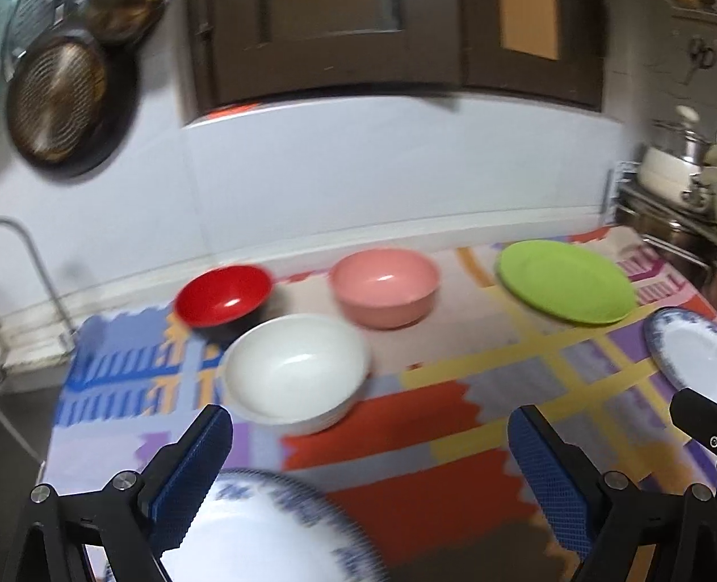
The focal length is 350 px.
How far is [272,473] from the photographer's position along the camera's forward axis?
23.8 cm

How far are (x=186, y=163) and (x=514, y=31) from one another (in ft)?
1.84

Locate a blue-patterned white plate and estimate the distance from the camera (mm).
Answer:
[260, 565], 182 mm

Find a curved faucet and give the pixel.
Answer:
(37, 264)

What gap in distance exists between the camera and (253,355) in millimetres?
319

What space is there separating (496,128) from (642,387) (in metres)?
0.41

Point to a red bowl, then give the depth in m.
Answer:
[223, 296], 0.412 m

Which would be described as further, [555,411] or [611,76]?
[611,76]

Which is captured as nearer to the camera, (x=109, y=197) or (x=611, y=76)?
(x=109, y=197)

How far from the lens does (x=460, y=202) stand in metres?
0.51

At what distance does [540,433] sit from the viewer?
82 mm

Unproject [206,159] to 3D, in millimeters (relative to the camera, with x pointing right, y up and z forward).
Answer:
(-194, 169, 394)

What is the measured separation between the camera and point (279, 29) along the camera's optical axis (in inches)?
14.74

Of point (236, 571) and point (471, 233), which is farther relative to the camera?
point (471, 233)

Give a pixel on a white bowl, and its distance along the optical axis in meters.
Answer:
(297, 367), 0.336 meters

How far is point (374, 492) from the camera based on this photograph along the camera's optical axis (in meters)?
0.23

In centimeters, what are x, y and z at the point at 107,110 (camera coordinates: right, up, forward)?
(-29.8, 21.9, 29.2)

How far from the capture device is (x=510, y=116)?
448mm

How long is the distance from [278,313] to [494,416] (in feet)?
0.92

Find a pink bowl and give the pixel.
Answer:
(386, 287)

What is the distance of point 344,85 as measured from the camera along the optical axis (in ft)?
1.33

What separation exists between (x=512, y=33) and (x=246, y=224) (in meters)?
0.54
